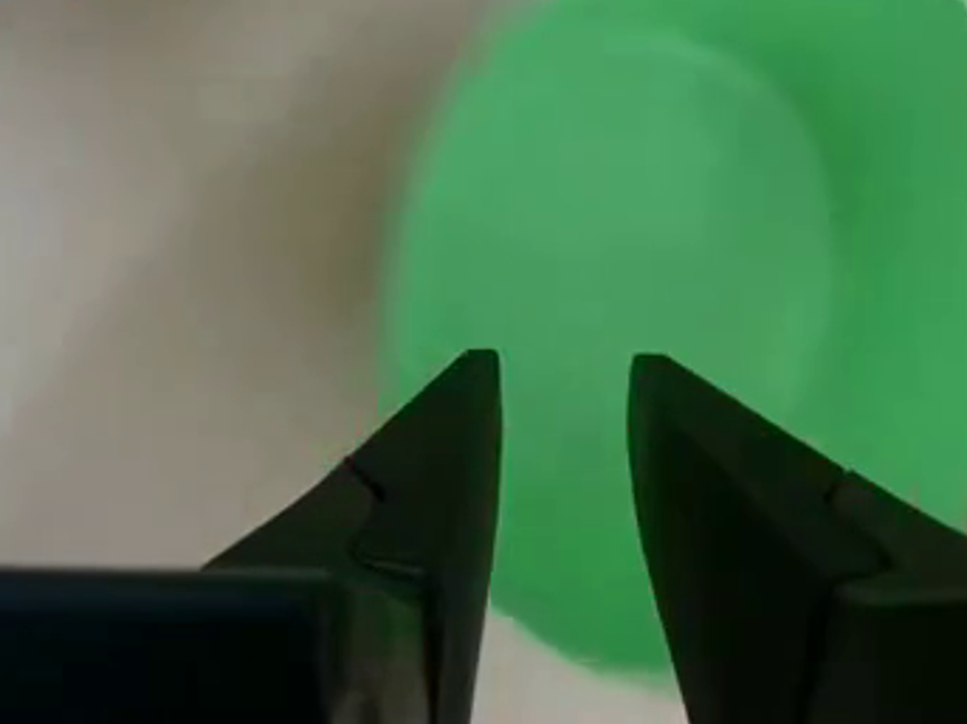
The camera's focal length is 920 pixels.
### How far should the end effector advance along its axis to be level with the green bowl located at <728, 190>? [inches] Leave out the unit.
2.6

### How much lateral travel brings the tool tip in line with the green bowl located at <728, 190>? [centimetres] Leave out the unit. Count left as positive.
-3.7

